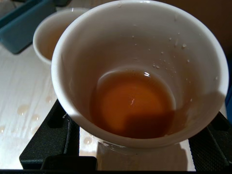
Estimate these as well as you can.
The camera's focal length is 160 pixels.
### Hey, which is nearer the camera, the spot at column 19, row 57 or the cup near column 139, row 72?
the cup near column 139, row 72

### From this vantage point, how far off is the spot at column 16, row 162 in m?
0.214 meters

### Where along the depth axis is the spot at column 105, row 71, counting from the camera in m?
0.123 meters

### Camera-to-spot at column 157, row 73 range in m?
0.120 meters

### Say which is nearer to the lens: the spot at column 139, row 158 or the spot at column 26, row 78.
the spot at column 139, row 158

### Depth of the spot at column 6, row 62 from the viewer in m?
0.289 meters

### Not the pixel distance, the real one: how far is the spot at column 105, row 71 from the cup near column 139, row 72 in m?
0.028 meters

